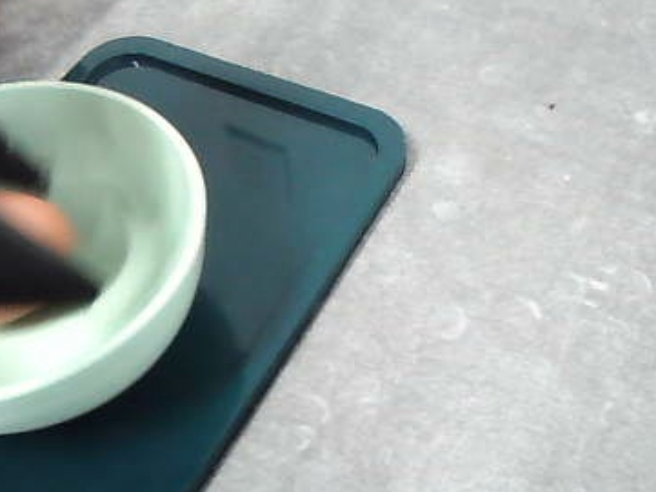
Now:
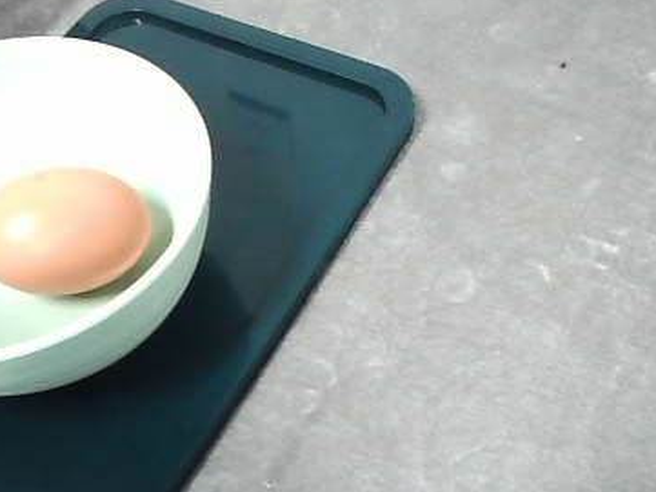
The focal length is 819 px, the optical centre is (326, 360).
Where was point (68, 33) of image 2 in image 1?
[66, 75]
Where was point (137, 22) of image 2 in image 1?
[135, 65]
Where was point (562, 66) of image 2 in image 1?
[550, 107]
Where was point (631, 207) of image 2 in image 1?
[619, 245]
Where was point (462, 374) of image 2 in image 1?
[454, 411]
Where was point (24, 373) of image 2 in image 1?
[21, 413]
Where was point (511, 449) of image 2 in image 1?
[503, 485]
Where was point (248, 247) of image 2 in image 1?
[243, 285]
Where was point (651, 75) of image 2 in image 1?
[638, 116]
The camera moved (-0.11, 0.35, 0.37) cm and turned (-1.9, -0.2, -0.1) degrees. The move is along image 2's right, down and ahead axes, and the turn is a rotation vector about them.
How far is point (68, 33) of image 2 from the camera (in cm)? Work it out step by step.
Match in image 1: (66, 75)
Lens distortion: small
Without the rotation = (66, 75) rotated by (1.9, 0.2, 0.1) degrees = (67, 44)
Parallax in y = 44 − 33 = 11 px
Pixels from centre = 44 − 360 = -316 px
Depth = (focal length × move down − pixels from centre × move ahead) / parallax = (819 × 0.35 − (-316) × 0.37) / 11 = (286.65 − (-116.92)) / 11 = 403.57 / 11 = 36.7 cm
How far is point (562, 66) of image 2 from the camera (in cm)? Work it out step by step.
Match in image 1: (550, 107)
Lens distortion: small
Without the rotation = (550, 107) rotated by (1.9, 0.2, 0.1) degrees = (556, 77)
Parallax in y = 77 − 66 = 11 px
Pixels from centre = 77 − 360 = -283 px
Depth = (focal length × move down − pixels from centre × move ahead) / parallax = (819 × 0.35 − (-283) × 0.37) / 11 = (286.65 − (-104.71)) / 11 = 391.36 / 11 = 35.6 cm
